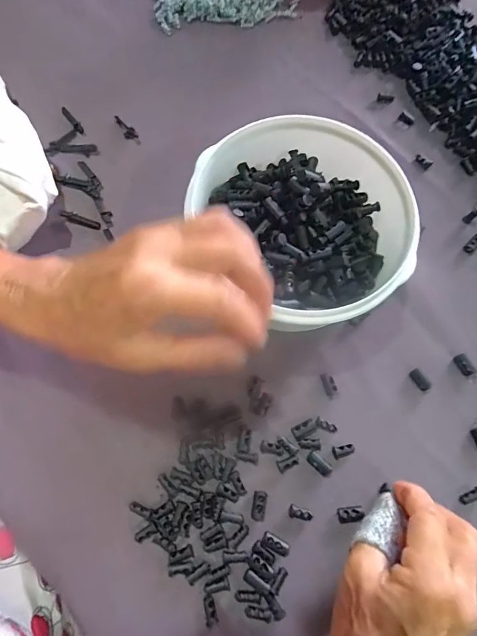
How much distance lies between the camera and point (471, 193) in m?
0.364

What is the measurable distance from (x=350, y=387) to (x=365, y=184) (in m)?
0.168

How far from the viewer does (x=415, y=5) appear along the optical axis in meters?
0.402

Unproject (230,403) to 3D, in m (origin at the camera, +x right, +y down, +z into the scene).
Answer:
(-0.007, 0.067, 0.301)

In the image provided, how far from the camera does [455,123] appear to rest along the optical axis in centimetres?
37.6

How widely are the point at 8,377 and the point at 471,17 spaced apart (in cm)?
58.7

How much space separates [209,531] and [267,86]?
408 mm

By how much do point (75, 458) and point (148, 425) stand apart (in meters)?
0.061

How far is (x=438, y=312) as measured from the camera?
0.327 meters

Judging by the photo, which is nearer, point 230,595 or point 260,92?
point 230,595

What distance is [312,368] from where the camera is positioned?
313mm

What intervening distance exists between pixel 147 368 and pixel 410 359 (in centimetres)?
21.8

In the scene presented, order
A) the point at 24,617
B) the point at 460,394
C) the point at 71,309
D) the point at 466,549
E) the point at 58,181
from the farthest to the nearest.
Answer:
the point at 58,181
the point at 460,394
the point at 24,617
the point at 466,549
the point at 71,309

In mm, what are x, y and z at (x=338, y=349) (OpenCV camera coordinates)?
(83, 26, 319)

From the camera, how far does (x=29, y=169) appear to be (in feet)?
1.020

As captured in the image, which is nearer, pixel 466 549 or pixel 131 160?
pixel 466 549

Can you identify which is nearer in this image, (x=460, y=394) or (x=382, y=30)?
(x=460, y=394)

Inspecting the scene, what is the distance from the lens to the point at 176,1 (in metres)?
0.410

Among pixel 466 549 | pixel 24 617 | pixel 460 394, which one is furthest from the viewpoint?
pixel 460 394

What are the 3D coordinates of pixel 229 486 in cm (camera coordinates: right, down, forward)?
(-0.7, 12.5, 28.5)

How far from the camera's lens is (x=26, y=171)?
306mm

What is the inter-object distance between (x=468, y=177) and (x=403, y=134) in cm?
7.7

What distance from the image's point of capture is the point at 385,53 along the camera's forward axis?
0.400 m
